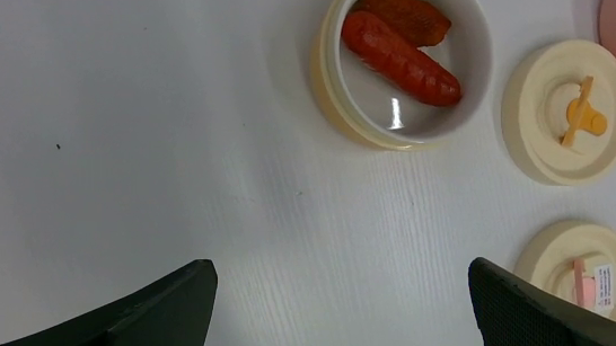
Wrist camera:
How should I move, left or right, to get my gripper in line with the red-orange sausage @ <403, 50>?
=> right
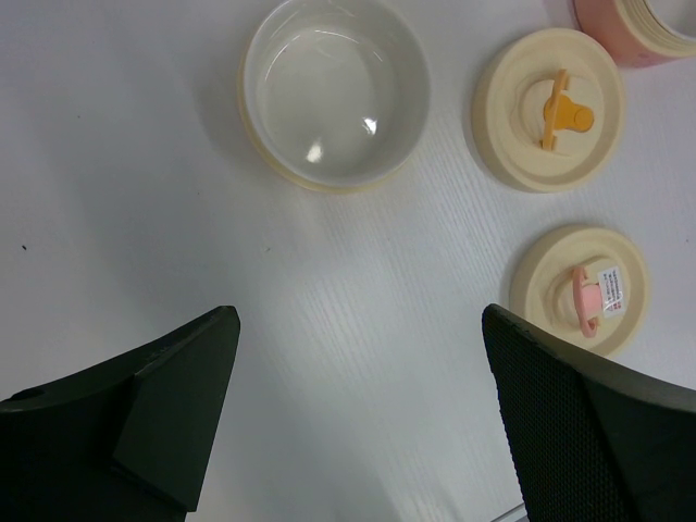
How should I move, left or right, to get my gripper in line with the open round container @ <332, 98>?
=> left
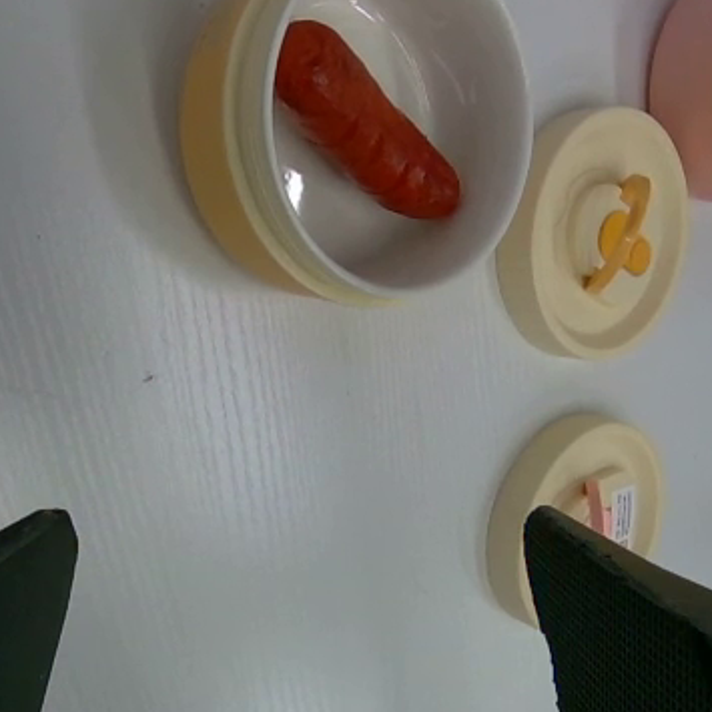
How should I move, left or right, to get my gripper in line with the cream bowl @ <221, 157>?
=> left
